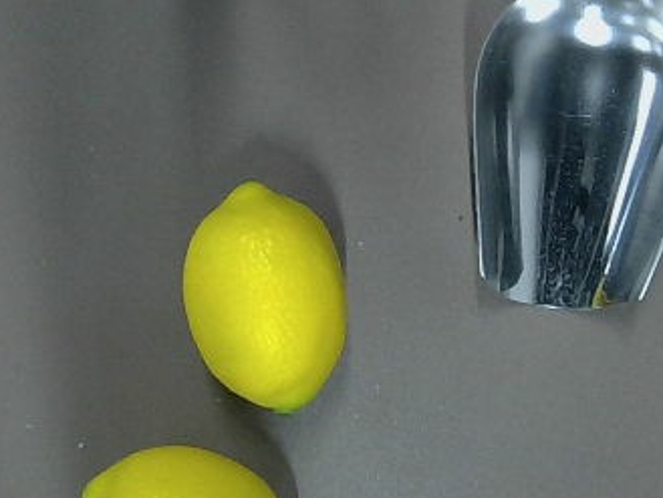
[request] How much distance separates the camera from the steel scoop located at x=597, y=154? Roughly is fine.
[reply] 375 millimetres.
[request] Of the point at x=484, y=323 and the point at x=222, y=277, which lies nearer to the camera?
[reply] I'd say the point at x=222, y=277.
[request] how far between the point at x=367, y=404 and the steel scoop located at x=597, y=154
Roughly is fine.
[reply] It comes to 149 millimetres.
[request] Where along the depth axis is the point at x=311, y=428, counting from the camera? Roughly is fine.
[reply] 423 millimetres.
